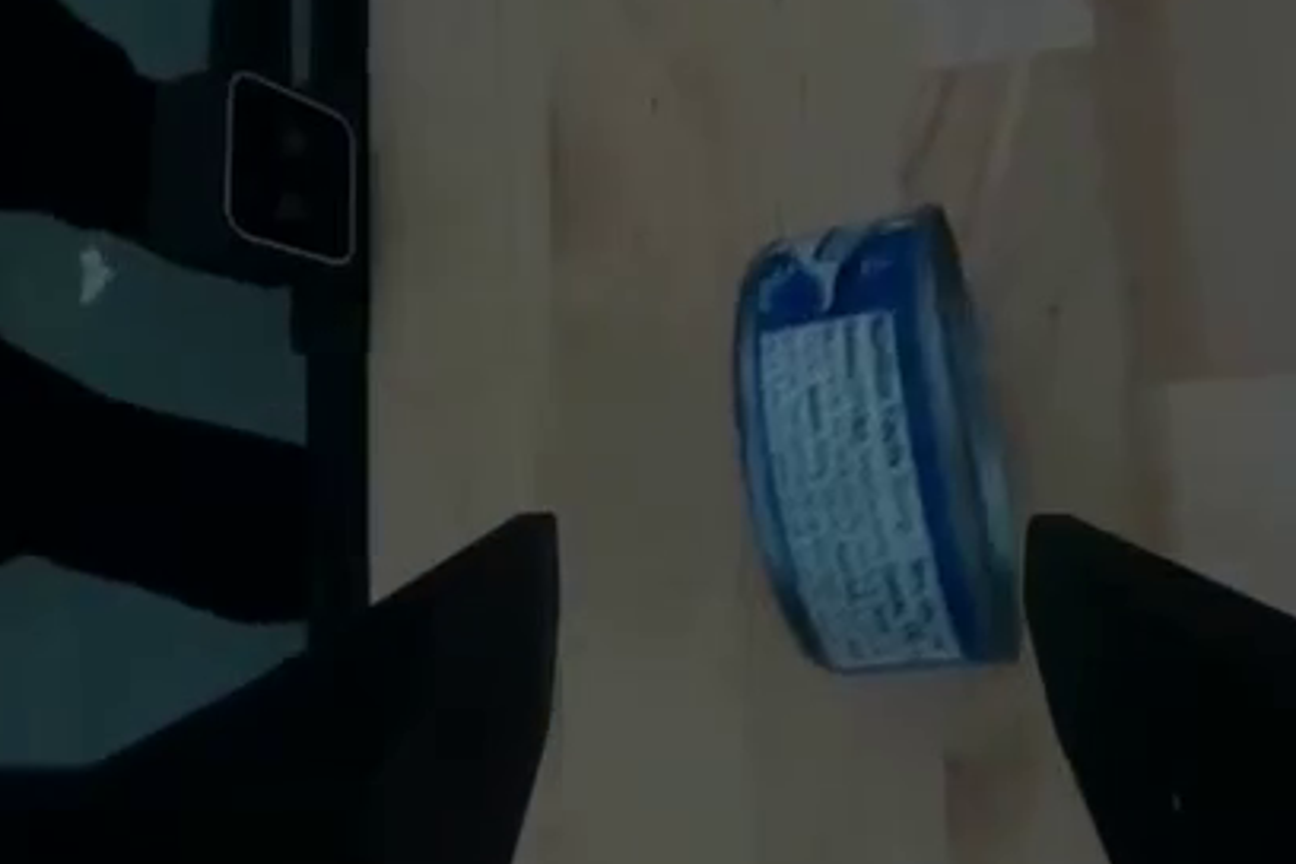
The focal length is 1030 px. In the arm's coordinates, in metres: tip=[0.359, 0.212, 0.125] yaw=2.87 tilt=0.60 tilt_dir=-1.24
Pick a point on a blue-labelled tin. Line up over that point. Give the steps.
Blue-labelled tin: pixel (878, 443)
Going straight down, the gripper lands at: (868, 532)
Error right in the image ≈ 0.003 m
Error up in the image ≈ 0.013 m
Image right, in the arm's axes = (cos(yaw), sin(yaw)) = (cos(2.87), sin(2.87)) = (-0.963, 0.268)
Image up, in the arm's axes = (-sin(yaw), cos(yaw)) = (-0.268, -0.963)
Move = error right * image right + error up * image up = 0.003 * (-0.963, 0.268) + 0.013 * (-0.268, -0.963) = (-0.006, -0.012) m
New position = tip + move = (0.359, 0.212) + (-0.006, -0.012) = (0.353, 0.200) m
Length of the move = sqrt((-0.006)^2 + (-0.012)^2) = 0.013 m
Lined up already (within 0.02 m)? 0.013 < 0.02, so yes
